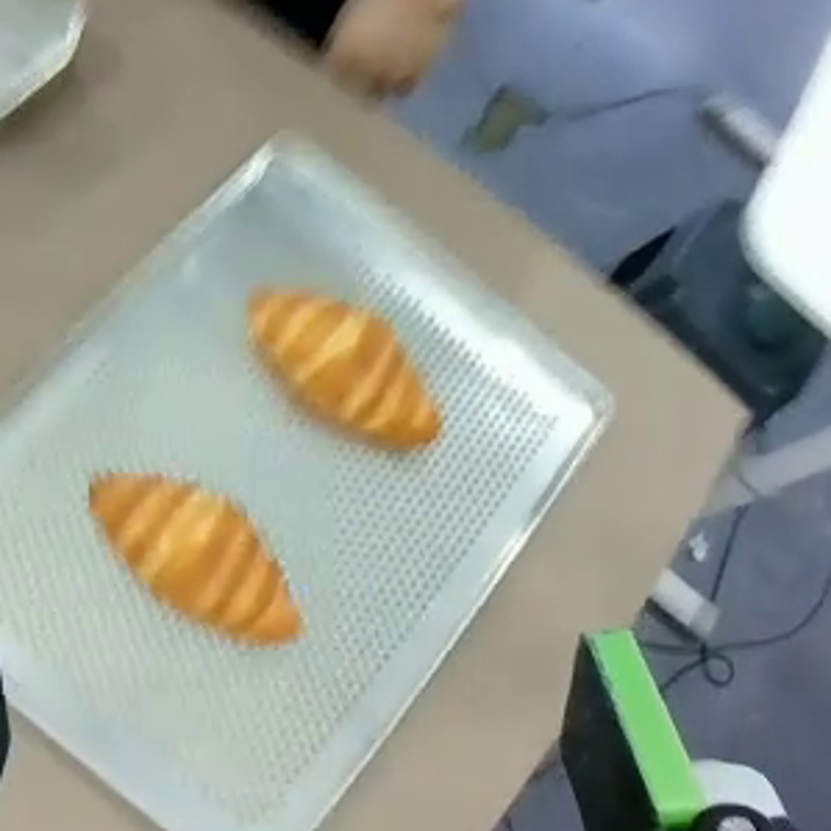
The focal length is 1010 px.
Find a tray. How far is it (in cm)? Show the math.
Pixel: (468, 507)
Edge pixels: (70, 348), (444, 659)
Span in pixels = sqrt((444 - 70)^2 + (659 - 348)^2) = 486 px
Actual span ≈ 30.8 cm
Distance = focal length * actual span / span in pixels = 1010 * 30.8 / 486 = 64.0 cm
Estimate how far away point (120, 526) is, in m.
0.566
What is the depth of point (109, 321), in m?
0.646
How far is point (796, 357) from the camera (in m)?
1.296
